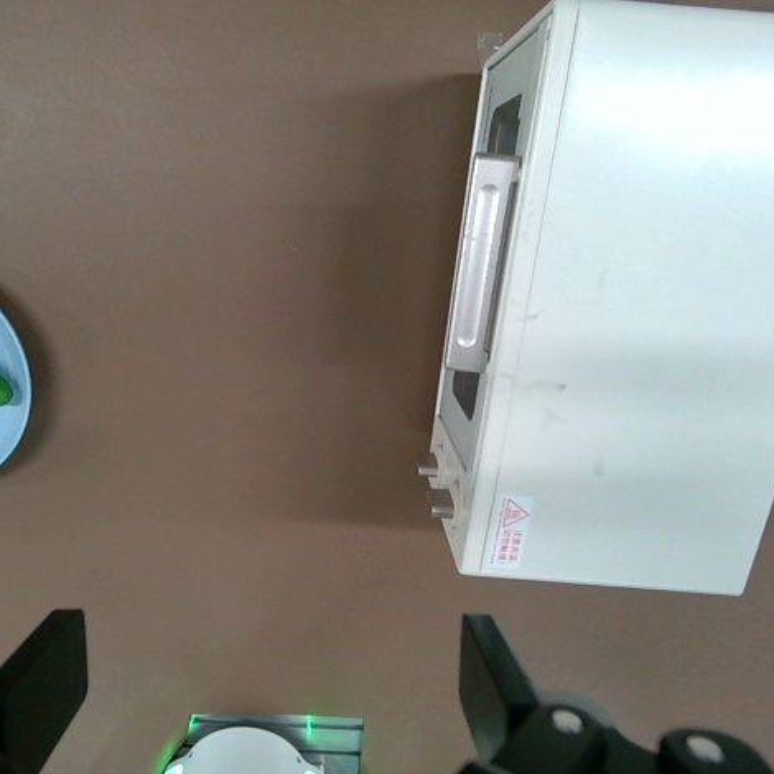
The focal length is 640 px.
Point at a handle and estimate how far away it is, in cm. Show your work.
Pixel: (494, 172)
Endpoints: (461, 371), (497, 155)
Apparent size = √((497 − 461)² + (371 − 155)²) = 219 px
True size ≈ 13.3 cm
Depth = focal length × true size ÷ apparent size = 640 × 13.3 ÷ 219 = 38.9 cm
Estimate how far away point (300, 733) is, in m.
0.741
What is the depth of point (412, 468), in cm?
64.0
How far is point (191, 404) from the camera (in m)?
0.618
